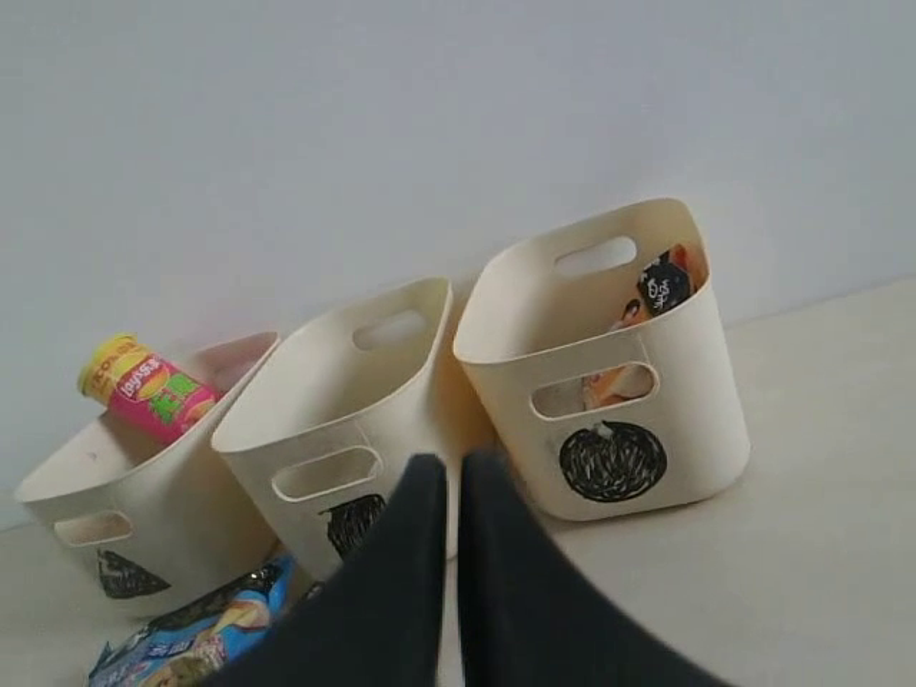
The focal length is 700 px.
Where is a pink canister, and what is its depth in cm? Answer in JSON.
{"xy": [143, 390], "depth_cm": 65.7}
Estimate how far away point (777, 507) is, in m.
0.45
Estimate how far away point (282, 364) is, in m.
0.65
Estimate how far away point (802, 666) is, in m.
0.35
